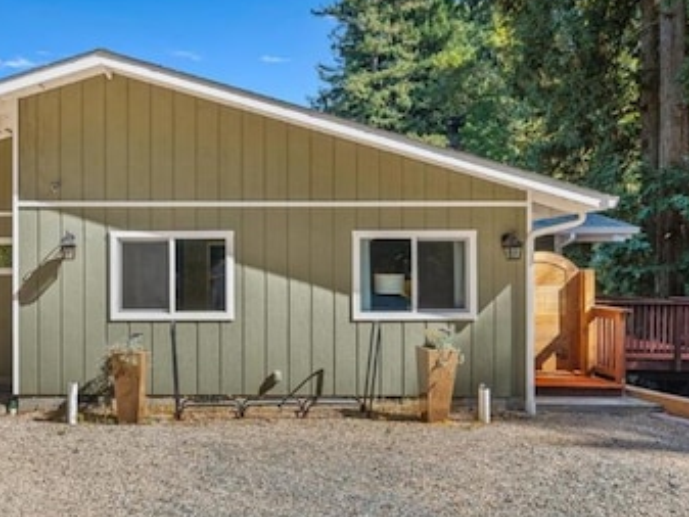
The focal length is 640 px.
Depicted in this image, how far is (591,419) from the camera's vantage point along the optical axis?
291 inches

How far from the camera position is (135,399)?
6.16 meters

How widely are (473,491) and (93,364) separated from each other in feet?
13.1

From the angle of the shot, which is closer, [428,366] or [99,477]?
[99,477]

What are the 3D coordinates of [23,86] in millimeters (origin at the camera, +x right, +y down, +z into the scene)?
(-3272, -1763, 6114)

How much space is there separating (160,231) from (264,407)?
2192mm

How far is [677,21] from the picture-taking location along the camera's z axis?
537 inches

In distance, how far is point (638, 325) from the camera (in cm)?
971

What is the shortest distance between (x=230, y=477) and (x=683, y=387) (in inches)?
291

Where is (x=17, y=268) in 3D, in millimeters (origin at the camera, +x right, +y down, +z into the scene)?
(-3419, 104, 6216)

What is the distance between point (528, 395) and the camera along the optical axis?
7.43m

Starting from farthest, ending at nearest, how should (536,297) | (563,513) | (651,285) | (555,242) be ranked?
(651,285) → (555,242) → (536,297) → (563,513)

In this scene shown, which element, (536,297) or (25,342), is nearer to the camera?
(25,342)

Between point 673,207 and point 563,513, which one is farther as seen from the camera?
point 673,207

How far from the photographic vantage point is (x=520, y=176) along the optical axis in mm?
7194

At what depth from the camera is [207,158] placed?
22.4 feet

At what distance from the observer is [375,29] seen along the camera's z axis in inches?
972

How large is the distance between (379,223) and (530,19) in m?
9.98

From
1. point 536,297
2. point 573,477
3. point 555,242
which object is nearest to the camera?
point 573,477

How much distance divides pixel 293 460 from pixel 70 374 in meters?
2.77

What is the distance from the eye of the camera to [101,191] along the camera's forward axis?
6.54 meters

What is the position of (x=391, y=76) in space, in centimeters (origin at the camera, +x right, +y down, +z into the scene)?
(154, -663, 2438)

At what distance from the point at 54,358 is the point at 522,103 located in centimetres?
1404
